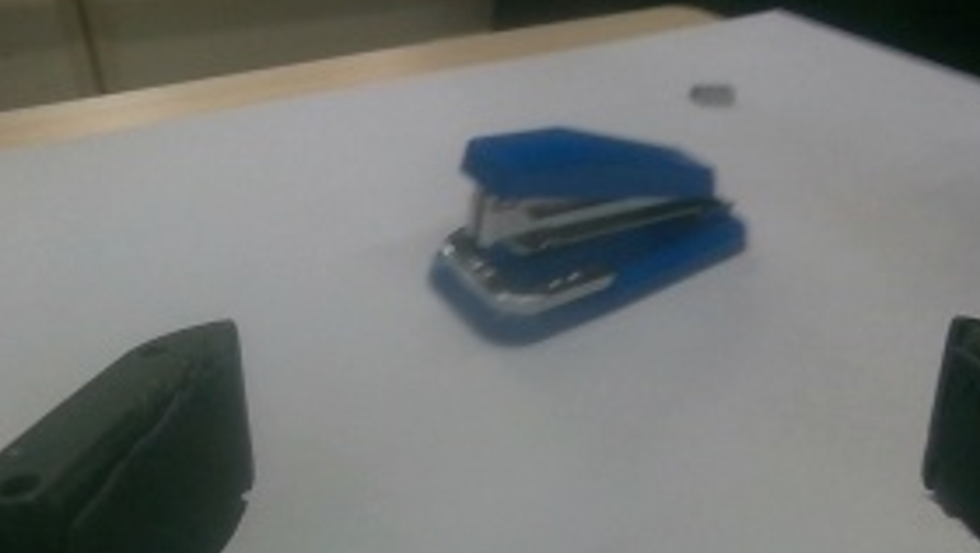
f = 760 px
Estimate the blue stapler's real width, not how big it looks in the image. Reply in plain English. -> Looks like 6.9 cm.
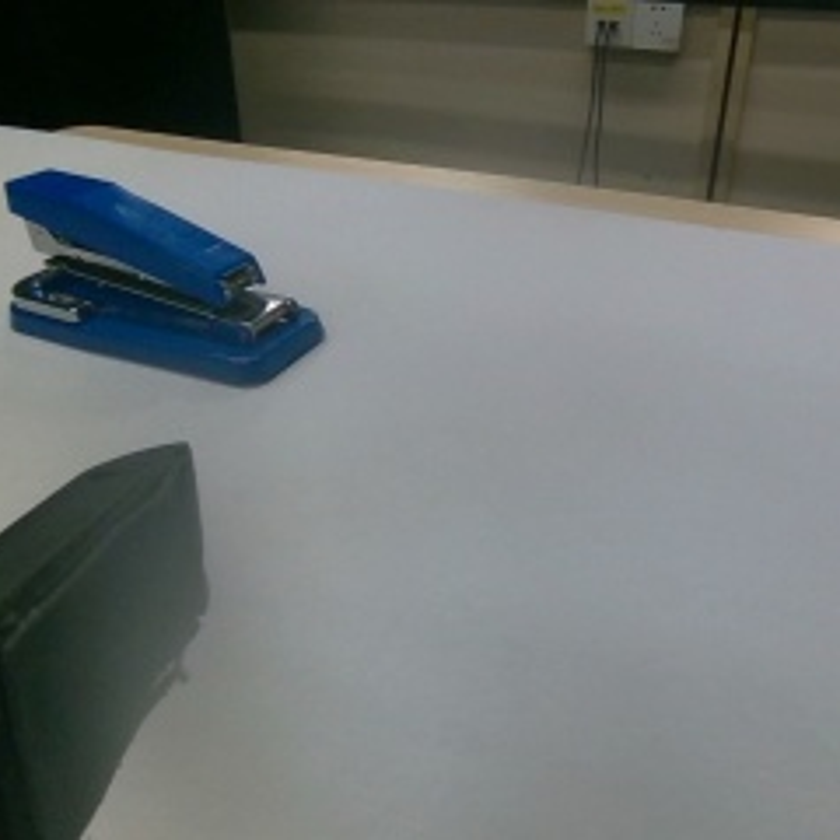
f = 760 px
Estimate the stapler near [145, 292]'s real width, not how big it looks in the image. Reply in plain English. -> Looks like 5.6 cm.
